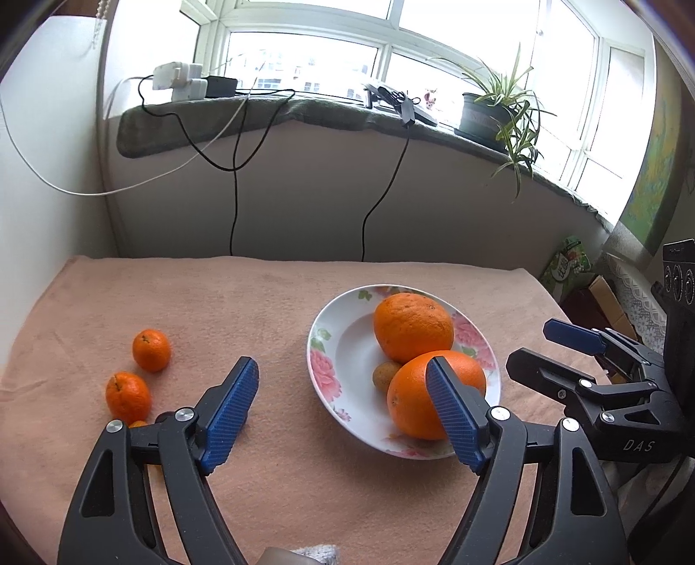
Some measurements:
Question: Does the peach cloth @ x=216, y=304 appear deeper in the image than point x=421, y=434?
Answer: yep

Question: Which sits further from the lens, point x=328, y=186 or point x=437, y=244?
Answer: point x=437, y=244

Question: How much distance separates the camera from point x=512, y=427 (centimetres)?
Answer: 6.2 cm

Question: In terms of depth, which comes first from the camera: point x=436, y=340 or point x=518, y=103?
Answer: point x=436, y=340

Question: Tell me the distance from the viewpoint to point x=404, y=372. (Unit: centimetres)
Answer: 17.0 cm

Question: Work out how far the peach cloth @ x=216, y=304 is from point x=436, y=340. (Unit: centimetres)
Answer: 21.3 cm

